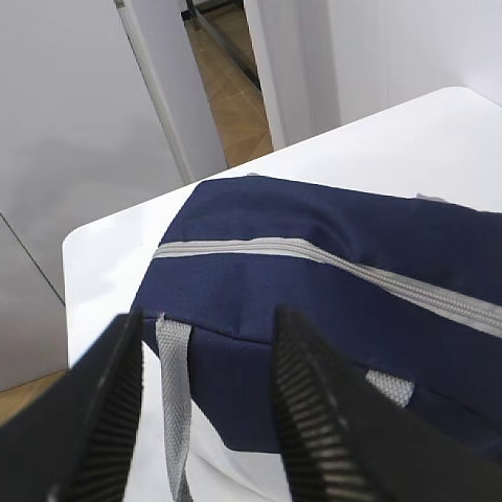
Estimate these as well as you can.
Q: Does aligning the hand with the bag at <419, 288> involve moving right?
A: Yes.
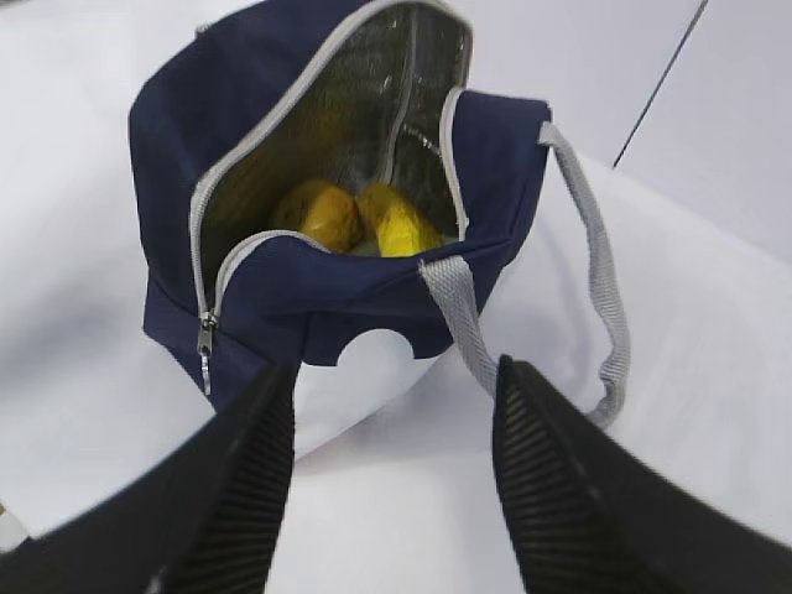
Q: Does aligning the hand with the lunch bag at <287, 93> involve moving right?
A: No.
